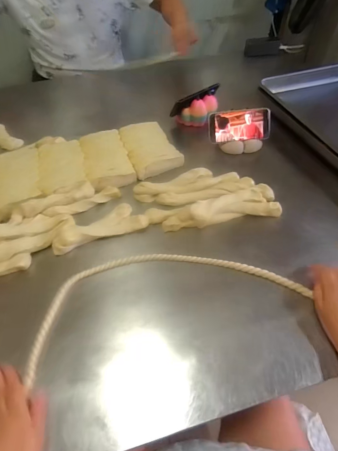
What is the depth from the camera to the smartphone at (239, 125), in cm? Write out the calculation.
Opposite edges: (208, 128), (270, 123)
Real size parallel to the image plane: about 15.4 cm
Size in pixels = sqrt((270 - 208)^2 + (128 - 123)^2) = 62 px
Focal length: about 280 px
Distance = focal length * real size / size in pixels = 280 * 15.4 / 62 = 69.5 cm
